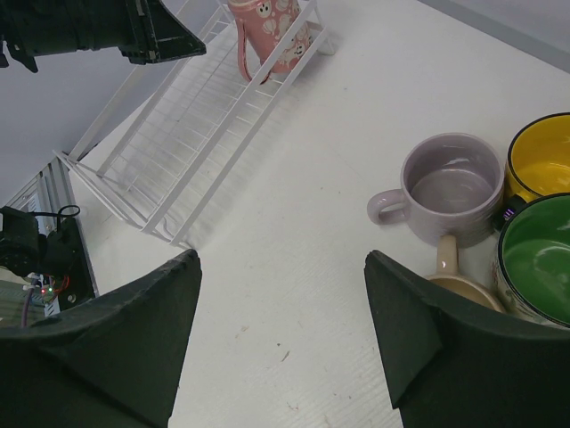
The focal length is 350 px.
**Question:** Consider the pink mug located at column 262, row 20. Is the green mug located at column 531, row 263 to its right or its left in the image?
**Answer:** right

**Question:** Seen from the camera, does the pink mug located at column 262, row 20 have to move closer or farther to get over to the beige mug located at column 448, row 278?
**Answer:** closer

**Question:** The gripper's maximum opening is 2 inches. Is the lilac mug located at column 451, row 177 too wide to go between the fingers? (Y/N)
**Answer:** Y

